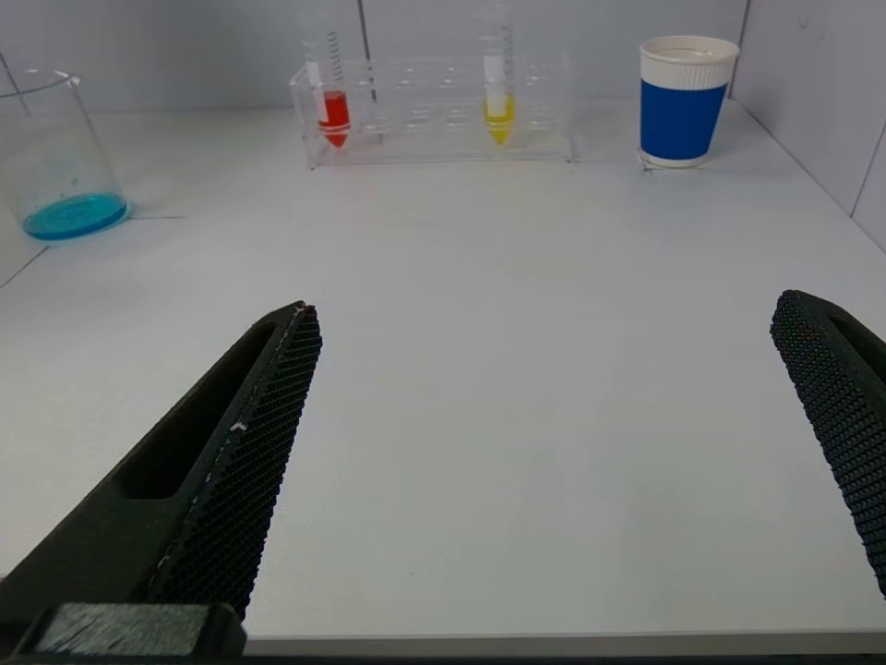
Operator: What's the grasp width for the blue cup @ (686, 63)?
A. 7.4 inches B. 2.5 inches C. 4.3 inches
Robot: B. 2.5 inches
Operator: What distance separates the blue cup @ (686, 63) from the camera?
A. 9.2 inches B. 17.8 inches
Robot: B. 17.8 inches
